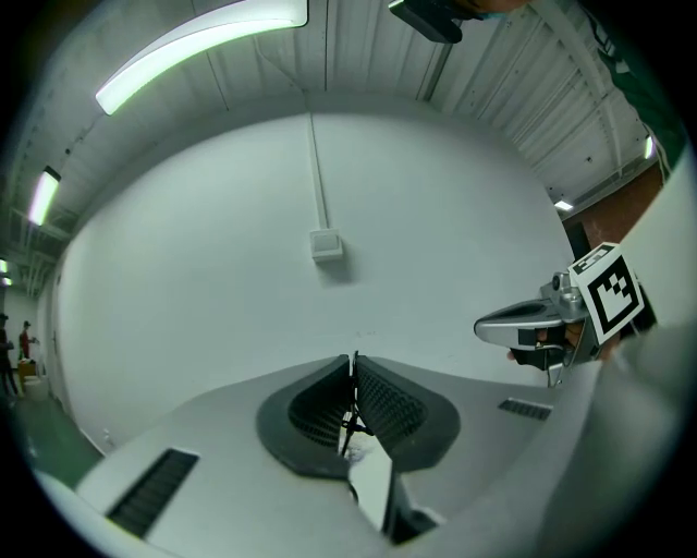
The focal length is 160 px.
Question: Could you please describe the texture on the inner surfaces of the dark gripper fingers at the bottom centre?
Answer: A raised, grid-like texture

Question: Of the spot at pixel (486, 325) and the spot at pixel (310, 243), which has the smaller depth? Answer in JSON.
Answer: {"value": "spot at pixel (486, 325)"}

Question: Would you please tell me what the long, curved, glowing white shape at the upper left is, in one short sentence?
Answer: It is a ceiling light.

Question: Could you work out the distance between the switch box at (326, 245) and the spot at pixel (244, 199), in centimeters? Roughly is fine. Answer in JSON.
Answer: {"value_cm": 38}

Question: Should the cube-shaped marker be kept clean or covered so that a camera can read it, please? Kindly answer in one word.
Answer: Clean

Question: The switch box at (326, 245) — depth, in centimeters? Roughly is fine. Answer in JSON.
Answer: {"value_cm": 44}

